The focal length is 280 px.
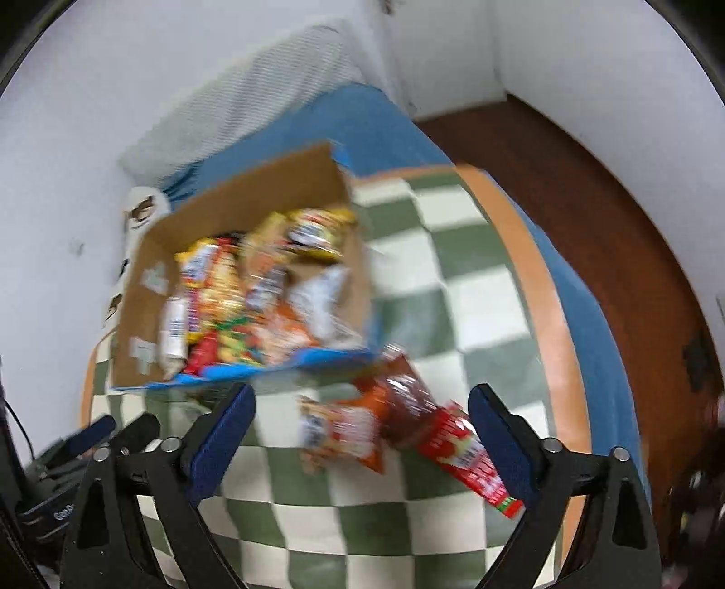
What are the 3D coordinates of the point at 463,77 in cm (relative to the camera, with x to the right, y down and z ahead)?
(72.0, -163.8, 137.6)

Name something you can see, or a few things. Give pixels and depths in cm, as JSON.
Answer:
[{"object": "brown cardboard box", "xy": [253, 254], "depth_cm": 31.0}, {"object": "table", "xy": [453, 290], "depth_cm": 29.3}, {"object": "orange panda-print packet", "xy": [339, 435], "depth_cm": 24.1}]

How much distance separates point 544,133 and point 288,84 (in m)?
1.69

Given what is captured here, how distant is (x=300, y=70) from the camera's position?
107.7 centimetres

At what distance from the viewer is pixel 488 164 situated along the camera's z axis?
1.35 metres

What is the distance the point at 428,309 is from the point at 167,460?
0.27m

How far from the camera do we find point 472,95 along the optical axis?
152.7cm

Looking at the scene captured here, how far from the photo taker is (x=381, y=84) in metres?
1.32

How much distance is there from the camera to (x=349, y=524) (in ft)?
0.77

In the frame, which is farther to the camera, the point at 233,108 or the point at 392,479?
the point at 233,108

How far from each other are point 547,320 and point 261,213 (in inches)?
15.29

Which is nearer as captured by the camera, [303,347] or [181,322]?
[303,347]

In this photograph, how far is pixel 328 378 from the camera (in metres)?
0.27

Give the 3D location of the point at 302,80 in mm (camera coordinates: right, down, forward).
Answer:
(-322, -1247, 1133)

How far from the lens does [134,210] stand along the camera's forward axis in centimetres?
106.3

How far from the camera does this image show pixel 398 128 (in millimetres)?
928

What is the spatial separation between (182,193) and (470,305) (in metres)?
1.59
